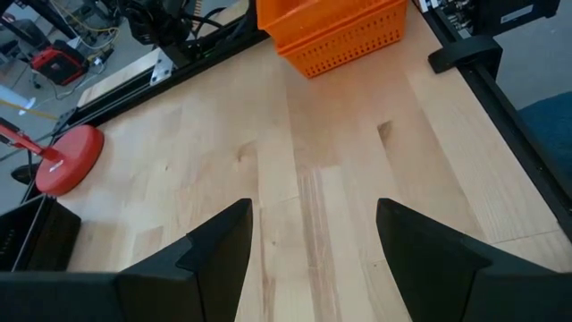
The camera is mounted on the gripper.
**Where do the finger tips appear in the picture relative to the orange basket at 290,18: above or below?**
The finger tips appear below the orange basket at 290,18 in the picture.

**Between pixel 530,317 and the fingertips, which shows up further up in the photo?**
The fingertips are further up in the photo.

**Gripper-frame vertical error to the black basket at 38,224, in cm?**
The gripper's vertical error to the black basket at 38,224, expressed in its own frame, is 15.3 cm down.

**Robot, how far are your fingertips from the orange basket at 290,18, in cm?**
25.8 cm, roughly.

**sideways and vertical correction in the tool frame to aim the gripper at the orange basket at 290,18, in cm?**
You'd move 0.8 cm to the left and 9.6 cm up.

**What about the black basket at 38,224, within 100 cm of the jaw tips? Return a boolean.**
true

